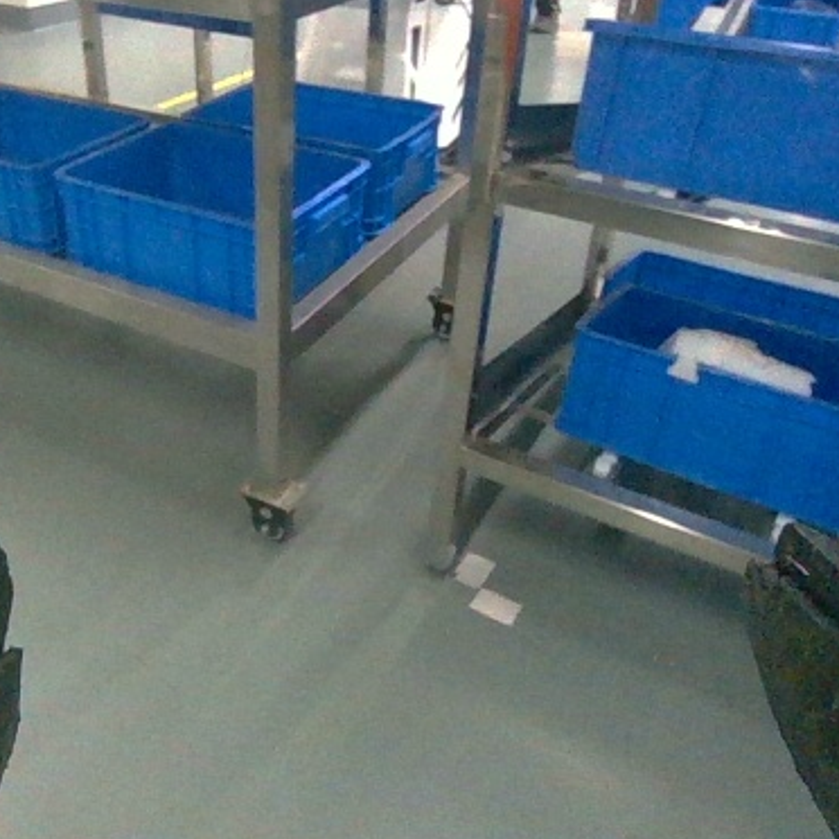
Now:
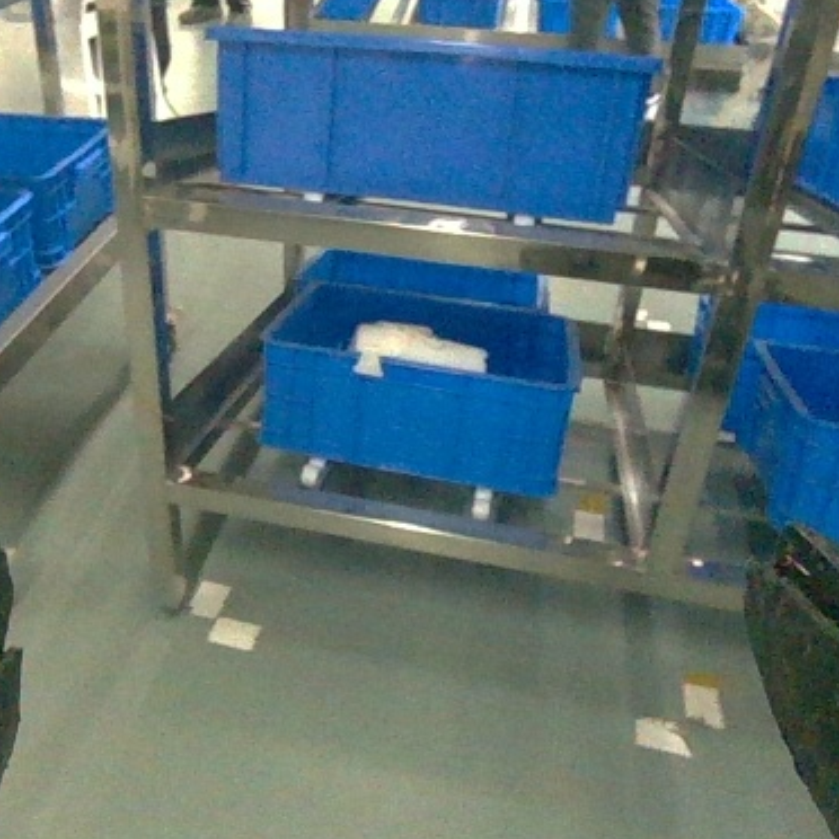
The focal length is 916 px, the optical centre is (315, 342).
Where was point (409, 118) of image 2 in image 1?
[783, 124]
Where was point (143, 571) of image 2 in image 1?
[413, 530]
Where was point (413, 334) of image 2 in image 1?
[738, 347]
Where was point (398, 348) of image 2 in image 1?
[718, 357]
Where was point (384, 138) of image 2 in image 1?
[752, 142]
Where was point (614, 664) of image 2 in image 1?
out of view
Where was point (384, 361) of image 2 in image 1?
[701, 369]
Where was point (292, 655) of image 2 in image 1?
[548, 640]
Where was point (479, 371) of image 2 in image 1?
[804, 394]
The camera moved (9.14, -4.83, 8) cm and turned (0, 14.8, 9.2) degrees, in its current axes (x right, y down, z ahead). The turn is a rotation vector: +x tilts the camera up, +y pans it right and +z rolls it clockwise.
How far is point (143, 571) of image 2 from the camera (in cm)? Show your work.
In image 1: (413, 530)
Lens distortion: small
Corrected for the turn = (413, 530) rotated by (0, -14.8, -9.2) degrees = (205, 531)
Disparity in x = 205 - 143 = 62 px
Pixels from centre = 205 - 315 = -110 px
Depth = (focal length * move right - pixels from centre * move ahead) / disparity = (916 * 9.14 - (-110) * 8) / 62 = (8372.24 - (-880)) / 62 = 9252.24 / 62 = 149.2 cm
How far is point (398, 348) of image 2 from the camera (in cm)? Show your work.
In image 1: (718, 357)
Lens distortion: small
Corrected for the turn = (718, 357) rotated by (0, -14.8, -9.2) degrees = (458, 314)
Disparity in x = 458 - 398 = 60 px
Pixels from centre = 458 - 315 = 143 px
Depth = (focal length * move right - pixels from centre * move ahead) / disparity = (916 * 9.14 - 143 * 8) / 60 = (8372.24 - 1144) / 60 = 7228.24 / 60 = 120.5 cm
